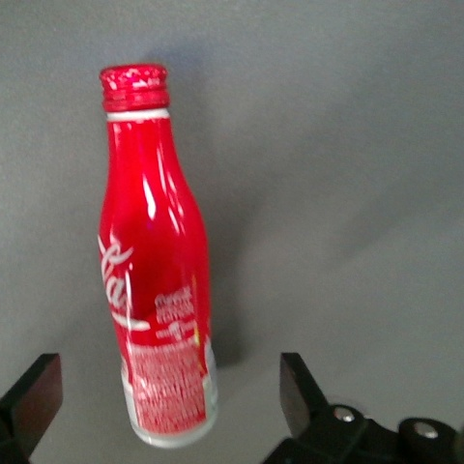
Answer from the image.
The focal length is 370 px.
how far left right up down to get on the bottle left 0.005 meters; up 0.051 meters
